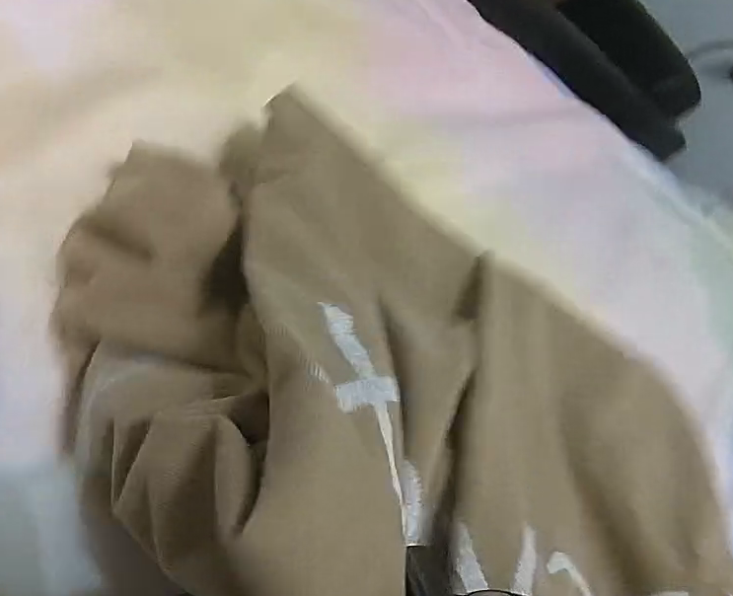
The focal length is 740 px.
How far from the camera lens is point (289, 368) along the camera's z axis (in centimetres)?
13.2

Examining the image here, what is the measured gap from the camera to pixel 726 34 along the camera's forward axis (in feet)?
4.625

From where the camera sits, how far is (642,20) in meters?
1.428

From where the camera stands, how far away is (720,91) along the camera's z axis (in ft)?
4.599

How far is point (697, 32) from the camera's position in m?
1.457

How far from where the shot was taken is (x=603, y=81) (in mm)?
1164

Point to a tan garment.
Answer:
(337, 395)
